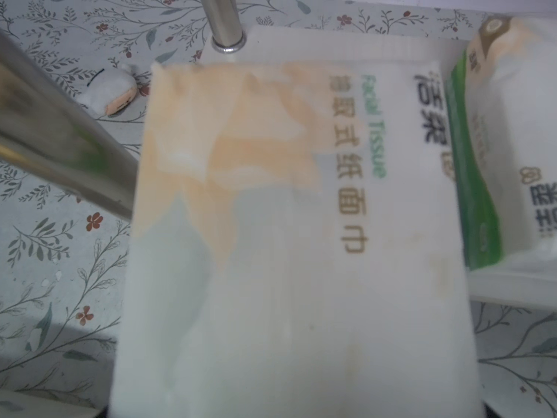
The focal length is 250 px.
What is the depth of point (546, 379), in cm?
18.8
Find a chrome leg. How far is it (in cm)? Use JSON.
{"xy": [224, 22], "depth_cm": 20.2}
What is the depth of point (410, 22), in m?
0.318
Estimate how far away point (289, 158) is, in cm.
6.2
